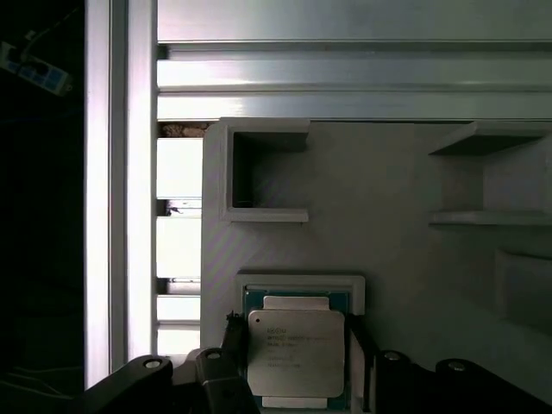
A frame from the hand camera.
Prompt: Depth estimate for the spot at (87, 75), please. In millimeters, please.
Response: approx. 174 millimeters

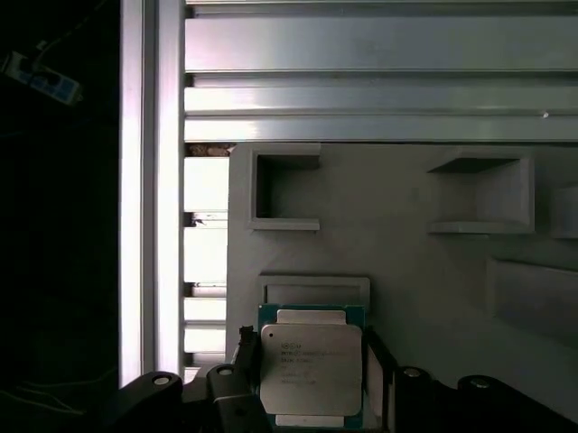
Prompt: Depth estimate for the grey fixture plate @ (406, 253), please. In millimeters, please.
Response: approx. 193 millimeters

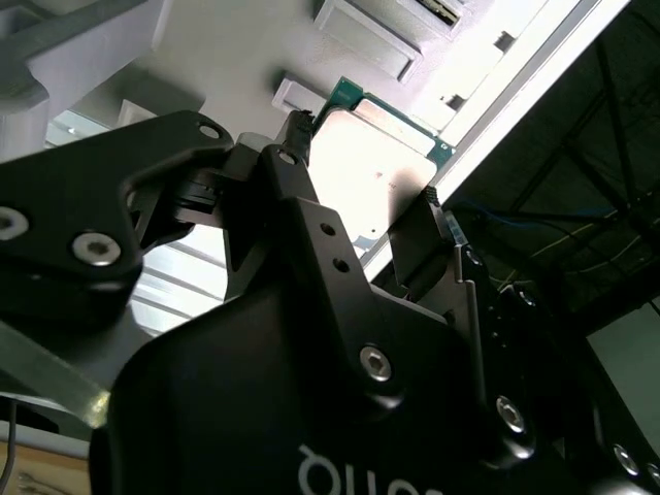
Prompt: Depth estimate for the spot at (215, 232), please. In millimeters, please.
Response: approx. 314 millimeters

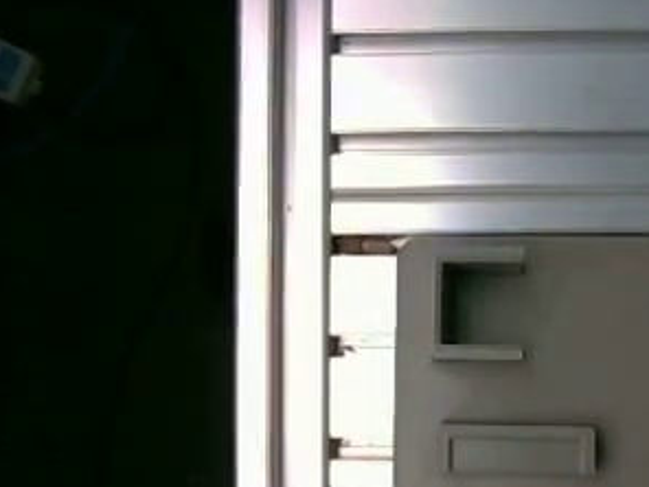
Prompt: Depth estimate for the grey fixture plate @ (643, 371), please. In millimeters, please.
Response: approx. 311 millimeters

